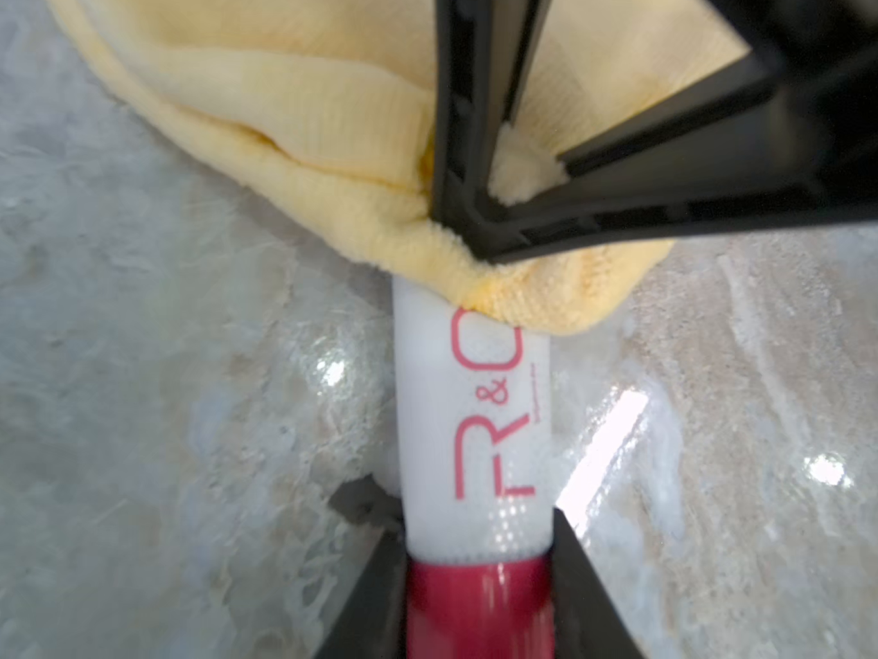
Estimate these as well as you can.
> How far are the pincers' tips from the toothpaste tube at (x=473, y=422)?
1.2 inches
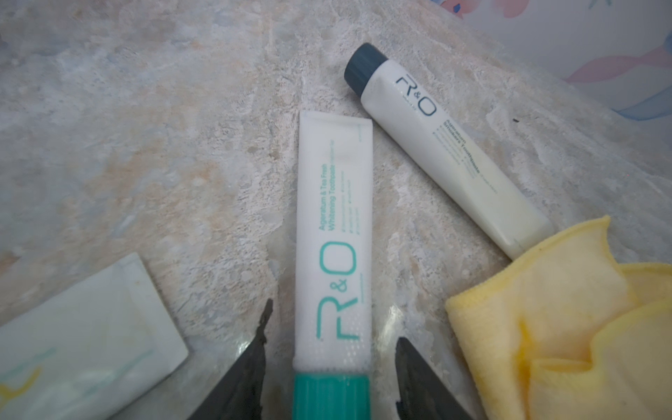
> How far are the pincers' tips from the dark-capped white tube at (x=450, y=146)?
4.9 inches
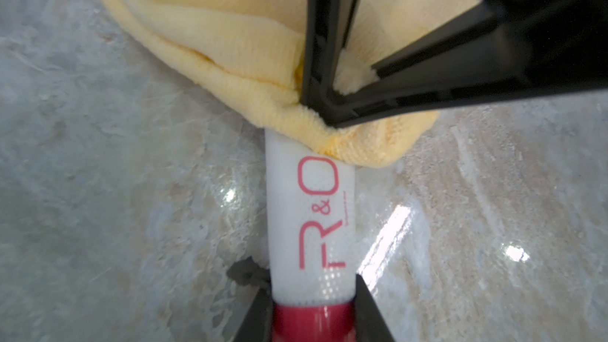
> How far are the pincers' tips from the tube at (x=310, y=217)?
1.3 inches
